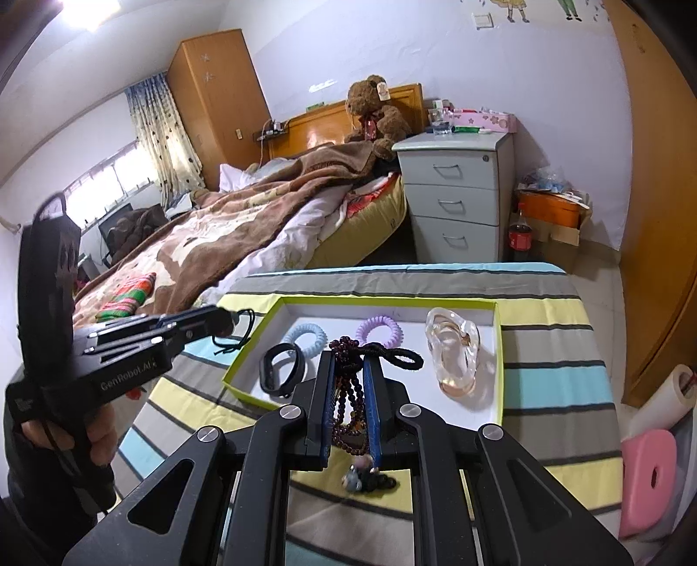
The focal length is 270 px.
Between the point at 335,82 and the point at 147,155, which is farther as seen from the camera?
the point at 147,155

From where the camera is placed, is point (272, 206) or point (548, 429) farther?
point (272, 206)

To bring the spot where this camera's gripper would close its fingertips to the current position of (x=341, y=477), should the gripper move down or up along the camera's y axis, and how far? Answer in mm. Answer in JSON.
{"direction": "down", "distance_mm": 121}

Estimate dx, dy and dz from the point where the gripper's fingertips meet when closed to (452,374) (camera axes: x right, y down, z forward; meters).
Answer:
(0.087, 0.032, 0.076)

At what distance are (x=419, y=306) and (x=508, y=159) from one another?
0.95 meters

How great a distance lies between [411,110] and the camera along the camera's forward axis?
1.08 meters

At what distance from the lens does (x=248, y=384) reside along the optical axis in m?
0.29

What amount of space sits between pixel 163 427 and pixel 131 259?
5.733 feet

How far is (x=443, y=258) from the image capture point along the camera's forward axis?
1.11 metres

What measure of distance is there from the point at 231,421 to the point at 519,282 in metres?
0.40

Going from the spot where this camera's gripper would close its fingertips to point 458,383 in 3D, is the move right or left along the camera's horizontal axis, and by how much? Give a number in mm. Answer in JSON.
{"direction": "right", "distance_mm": 92}

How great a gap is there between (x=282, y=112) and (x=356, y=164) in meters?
1.33

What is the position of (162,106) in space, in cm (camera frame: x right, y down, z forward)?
(-183.1, -185.2, 168.7)

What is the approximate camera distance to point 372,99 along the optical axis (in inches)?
38.09

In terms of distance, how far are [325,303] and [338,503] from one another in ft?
0.77

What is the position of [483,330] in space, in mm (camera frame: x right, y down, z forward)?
(151, 42, 267)

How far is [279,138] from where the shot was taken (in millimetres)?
1868

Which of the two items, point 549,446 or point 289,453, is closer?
point 289,453

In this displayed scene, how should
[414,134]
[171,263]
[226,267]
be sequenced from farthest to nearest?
[414,134] > [171,263] > [226,267]

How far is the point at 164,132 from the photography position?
6.015 ft

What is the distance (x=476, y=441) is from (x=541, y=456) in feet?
0.57

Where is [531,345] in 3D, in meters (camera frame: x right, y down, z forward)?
(0.195, 0.057, 0.231)

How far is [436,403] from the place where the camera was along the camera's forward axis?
0.723ft

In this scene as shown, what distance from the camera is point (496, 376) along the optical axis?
20.8 centimetres

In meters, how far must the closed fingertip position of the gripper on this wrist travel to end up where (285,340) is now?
0.22

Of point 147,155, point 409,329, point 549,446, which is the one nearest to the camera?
point 549,446

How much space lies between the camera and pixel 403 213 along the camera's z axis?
1052 mm
